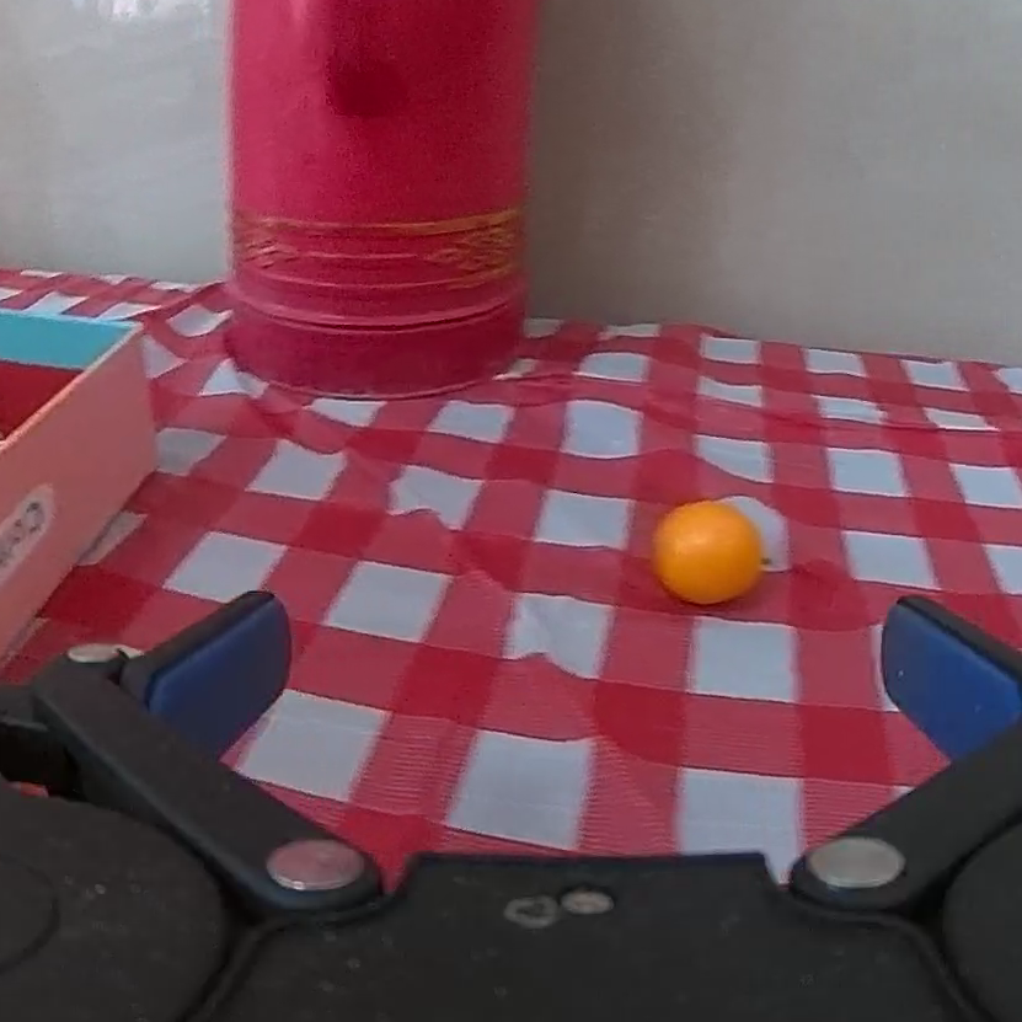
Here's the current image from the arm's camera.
Operator: The small orange fruit near (704, 547) wider than 2 centimetres? (Y/N)
Robot: Y
Operator: Should the small orange fruit near (704, 547) be moved right or left so that it lands in the horizontal middle of the photo?
Robot: left
